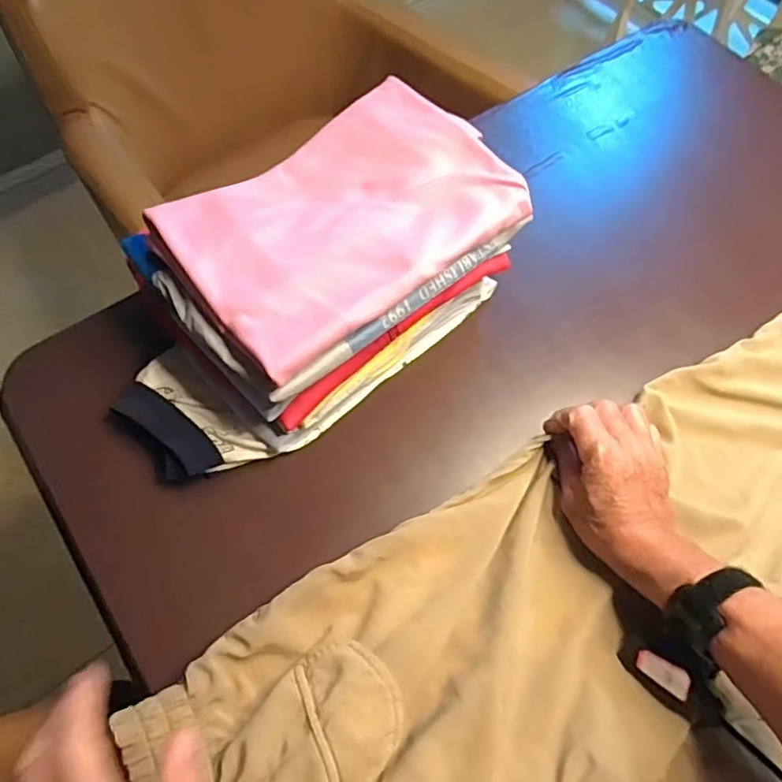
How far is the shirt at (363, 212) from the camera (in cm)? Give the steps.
Opposite edges: (200, 309), (491, 151)
Actual size ≈ 28.4 cm
Apparent size = sqrt((491 - 200)^2 + (309 - 151)^2) = 331 px
Focal length ≈ 590 px
Depth = focal length * actual size / apparent size = 590 * 28.4 / 331 = 50.6 cm
